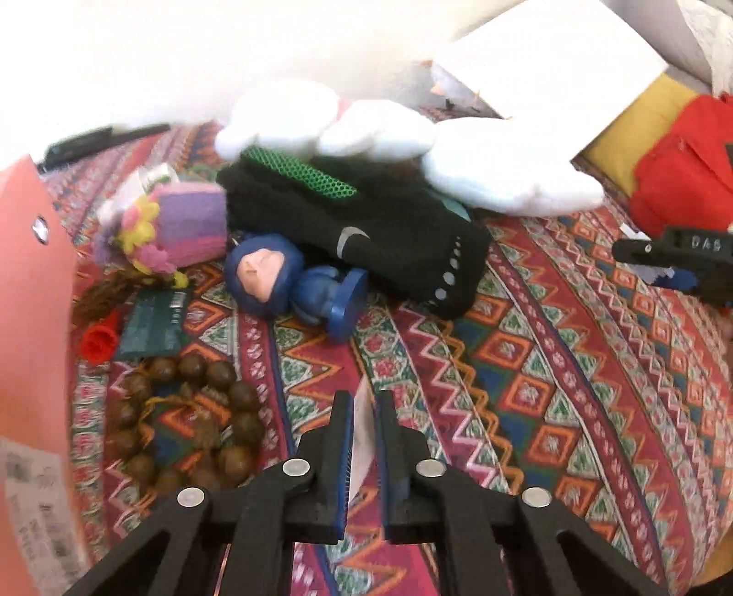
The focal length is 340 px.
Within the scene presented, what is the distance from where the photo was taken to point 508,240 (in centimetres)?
31.2

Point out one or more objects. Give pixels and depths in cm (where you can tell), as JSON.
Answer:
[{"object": "red cap", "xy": [97, 342], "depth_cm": 18.7}, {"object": "dark green card", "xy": [153, 328], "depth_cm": 20.7}, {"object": "pink container", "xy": [32, 330]}, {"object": "black sock", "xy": [366, 229], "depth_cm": 23.2}, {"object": "black pen", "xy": [101, 139], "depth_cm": 43.4}, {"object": "thin white card", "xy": [363, 440]}]

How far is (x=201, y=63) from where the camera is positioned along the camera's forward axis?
0.427 meters

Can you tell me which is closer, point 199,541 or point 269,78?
point 199,541

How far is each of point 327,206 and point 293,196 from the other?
0.086 feet

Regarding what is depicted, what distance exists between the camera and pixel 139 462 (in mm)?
149

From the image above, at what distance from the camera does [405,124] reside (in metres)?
0.281

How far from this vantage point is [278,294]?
0.210 metres

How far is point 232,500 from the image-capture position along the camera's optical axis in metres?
0.062

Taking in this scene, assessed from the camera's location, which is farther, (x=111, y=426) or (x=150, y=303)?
(x=150, y=303)

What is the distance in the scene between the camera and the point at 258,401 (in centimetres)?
18.7

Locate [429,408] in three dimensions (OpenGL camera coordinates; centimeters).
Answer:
(3.9, -6.0, -19.6)

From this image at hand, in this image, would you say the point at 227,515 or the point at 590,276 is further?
the point at 590,276

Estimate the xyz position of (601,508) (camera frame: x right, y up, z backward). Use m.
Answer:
(0.153, -0.130, -0.152)

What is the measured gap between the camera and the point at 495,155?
0.272m

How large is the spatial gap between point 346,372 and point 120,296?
19.1 cm

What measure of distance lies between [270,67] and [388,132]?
38.4 centimetres

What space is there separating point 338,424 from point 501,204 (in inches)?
10.22
